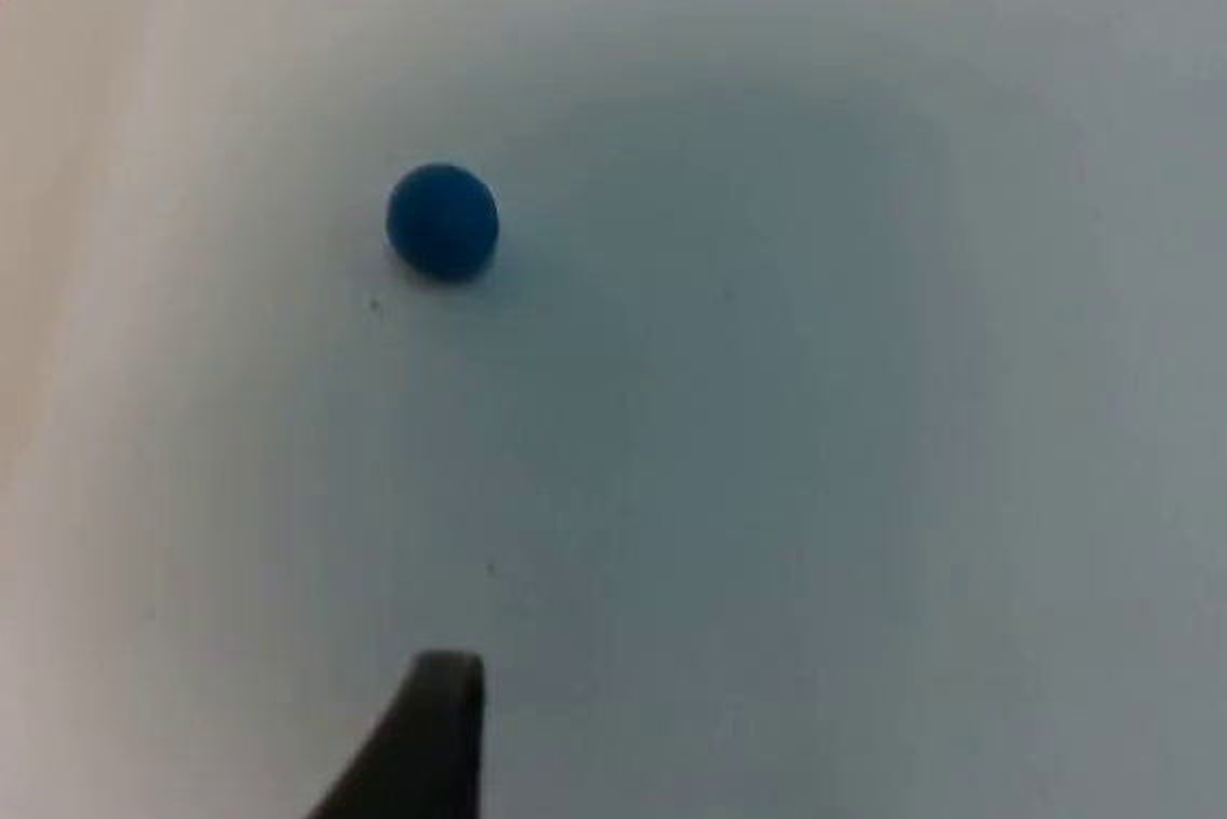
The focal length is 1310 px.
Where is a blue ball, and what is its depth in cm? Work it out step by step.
Location: (441, 210)
Endpoints: (442, 165), (442, 279)
Span in pixels = 279 - 165 = 114 px
Actual span ~ 4.3 cm
Depth = focal length * actual span / span in pixels = 1310 * 4.3 / 114 = 49.4 cm
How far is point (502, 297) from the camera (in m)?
0.506
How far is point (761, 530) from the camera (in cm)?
44.7
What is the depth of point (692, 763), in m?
0.408
